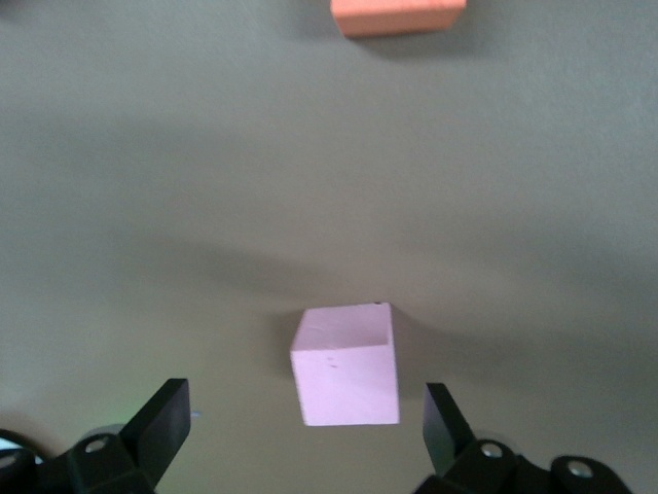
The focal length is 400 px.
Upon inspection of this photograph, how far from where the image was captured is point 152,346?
1.106 feet

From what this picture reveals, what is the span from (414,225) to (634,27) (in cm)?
16.4

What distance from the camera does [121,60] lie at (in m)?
0.262

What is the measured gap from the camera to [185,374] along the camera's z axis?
13.50 inches

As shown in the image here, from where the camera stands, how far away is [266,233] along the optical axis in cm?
29.0

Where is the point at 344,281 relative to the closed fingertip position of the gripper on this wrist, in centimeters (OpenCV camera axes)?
(2.0, -4.0, 13.1)

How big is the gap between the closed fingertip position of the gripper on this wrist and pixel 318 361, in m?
0.085

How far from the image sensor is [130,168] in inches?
11.29

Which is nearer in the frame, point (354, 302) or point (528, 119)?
point (528, 119)

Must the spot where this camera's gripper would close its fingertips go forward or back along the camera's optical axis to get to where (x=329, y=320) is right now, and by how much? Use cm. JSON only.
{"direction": "forward", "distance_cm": 11.9}

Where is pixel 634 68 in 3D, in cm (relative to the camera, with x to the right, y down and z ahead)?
(17.4, -10.5, 22.7)

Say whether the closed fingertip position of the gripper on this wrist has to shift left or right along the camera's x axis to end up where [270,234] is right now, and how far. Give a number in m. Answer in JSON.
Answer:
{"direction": "left", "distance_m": 0.034}

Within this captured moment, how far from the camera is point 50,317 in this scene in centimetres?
34.1

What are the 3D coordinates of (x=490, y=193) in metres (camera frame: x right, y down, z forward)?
(0.104, -0.038, 0.260)

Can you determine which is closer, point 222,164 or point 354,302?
point 222,164

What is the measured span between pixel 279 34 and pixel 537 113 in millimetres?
166

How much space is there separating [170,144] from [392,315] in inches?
7.93

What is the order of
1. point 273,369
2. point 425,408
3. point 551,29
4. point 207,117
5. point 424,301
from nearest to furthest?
point 425,408
point 551,29
point 207,117
point 424,301
point 273,369

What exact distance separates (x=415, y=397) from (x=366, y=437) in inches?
2.37

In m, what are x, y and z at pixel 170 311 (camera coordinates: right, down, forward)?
(-0.132, 0.049, 0.323)

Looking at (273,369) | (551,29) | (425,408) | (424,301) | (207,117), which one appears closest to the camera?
(425,408)

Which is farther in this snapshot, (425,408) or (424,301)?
(424,301)

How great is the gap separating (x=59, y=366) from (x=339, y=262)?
0.280 metres

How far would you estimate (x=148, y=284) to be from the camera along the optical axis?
0.317 metres

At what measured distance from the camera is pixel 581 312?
0.915 feet

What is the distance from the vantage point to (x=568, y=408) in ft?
1.001

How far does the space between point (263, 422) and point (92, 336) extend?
0.167 metres
